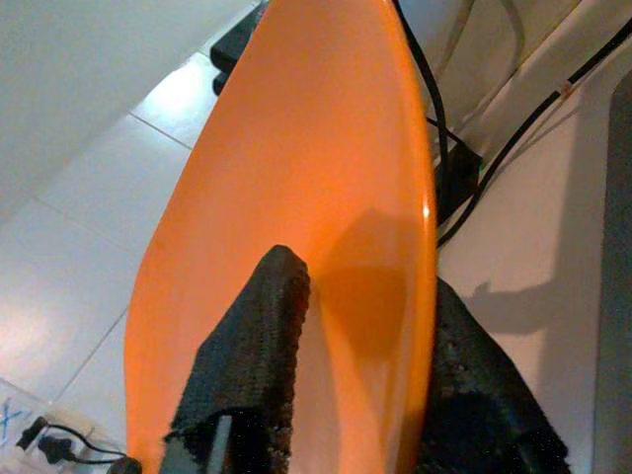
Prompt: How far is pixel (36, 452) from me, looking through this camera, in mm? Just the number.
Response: 611

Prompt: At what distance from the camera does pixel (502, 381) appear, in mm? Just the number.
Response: 61

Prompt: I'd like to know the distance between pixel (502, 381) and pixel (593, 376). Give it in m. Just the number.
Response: 0.125

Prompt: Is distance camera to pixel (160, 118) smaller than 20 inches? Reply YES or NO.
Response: NO

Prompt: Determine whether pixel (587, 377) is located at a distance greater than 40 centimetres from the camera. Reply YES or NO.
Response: NO

